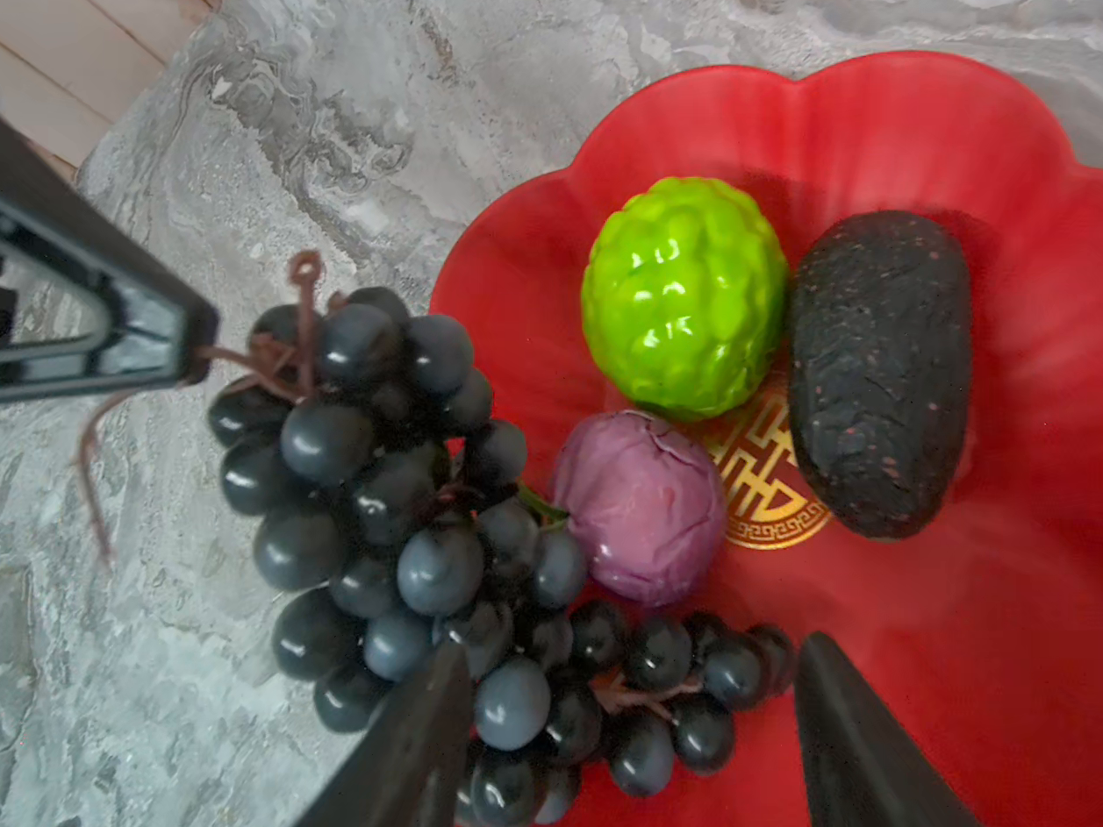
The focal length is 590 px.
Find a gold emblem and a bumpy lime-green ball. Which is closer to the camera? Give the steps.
Gold emblem: at (780, 516), depth ~ 20.0 cm
Bumpy lime-green ball: at (686, 274), depth ~ 16.9 cm
Comparison: 16.9 < 20.0
Closer to the camera: bumpy lime-green ball
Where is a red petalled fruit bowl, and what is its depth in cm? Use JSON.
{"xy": [1101, 640], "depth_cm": 14.4}
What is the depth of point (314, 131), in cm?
38.3
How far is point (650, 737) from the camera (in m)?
0.154
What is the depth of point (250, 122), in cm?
41.3
